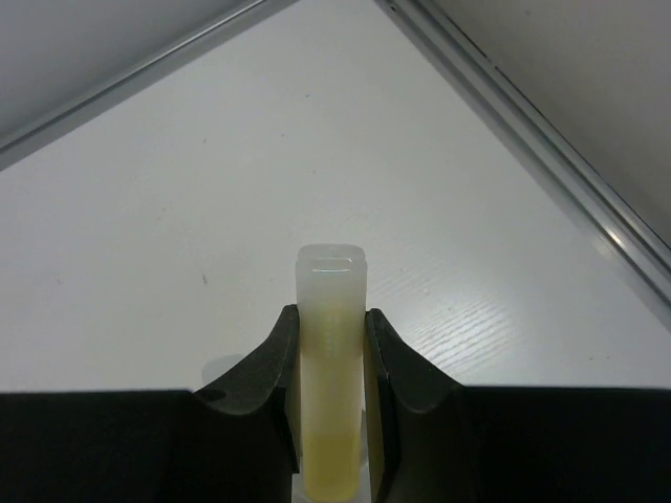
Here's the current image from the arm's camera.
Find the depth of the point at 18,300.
35 cm
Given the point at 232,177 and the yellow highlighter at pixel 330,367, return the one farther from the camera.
the point at 232,177
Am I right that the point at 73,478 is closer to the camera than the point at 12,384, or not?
yes
